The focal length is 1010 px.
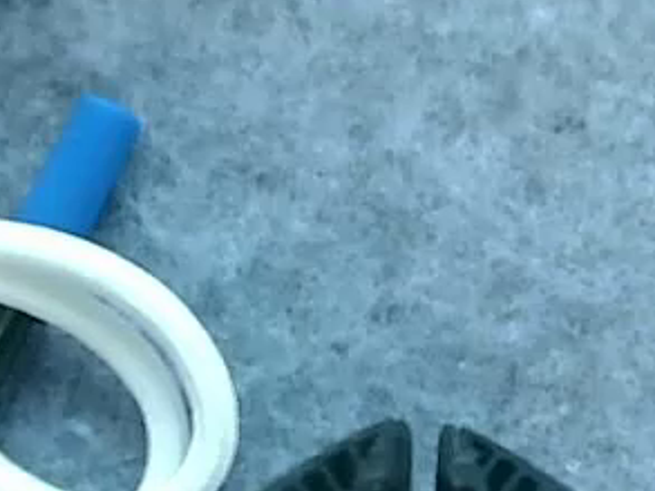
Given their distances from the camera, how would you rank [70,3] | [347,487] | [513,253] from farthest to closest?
[70,3]
[513,253]
[347,487]

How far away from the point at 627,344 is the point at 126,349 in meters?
0.067

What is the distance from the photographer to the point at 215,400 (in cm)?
13.2

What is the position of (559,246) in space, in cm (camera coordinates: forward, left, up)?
(13.6, -3.2, 0.0)

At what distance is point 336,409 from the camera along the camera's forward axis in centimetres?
13.9

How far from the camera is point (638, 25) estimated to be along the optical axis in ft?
0.457

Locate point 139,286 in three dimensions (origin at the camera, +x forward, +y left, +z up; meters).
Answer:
(0.132, 0.023, -0.005)

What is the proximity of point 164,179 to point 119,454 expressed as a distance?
0.039 metres

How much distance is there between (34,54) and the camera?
15.8cm

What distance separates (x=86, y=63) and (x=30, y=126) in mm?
12

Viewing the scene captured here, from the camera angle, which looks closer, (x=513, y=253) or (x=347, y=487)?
(x=347, y=487)

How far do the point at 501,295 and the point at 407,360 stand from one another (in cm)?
1.6

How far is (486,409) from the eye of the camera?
135 millimetres

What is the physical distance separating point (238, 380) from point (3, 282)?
3.2cm

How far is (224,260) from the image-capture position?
14.6 centimetres

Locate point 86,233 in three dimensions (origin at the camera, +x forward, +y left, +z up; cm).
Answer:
(14.7, 3.3, 0.2)

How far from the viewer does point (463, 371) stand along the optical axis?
0.137m

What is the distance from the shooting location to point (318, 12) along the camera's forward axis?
150mm

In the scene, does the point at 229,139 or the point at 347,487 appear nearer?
the point at 347,487

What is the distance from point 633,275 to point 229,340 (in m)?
0.057

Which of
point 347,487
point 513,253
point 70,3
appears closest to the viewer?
point 347,487

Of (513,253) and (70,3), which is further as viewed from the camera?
(70,3)

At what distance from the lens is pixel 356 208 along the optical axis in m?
0.144
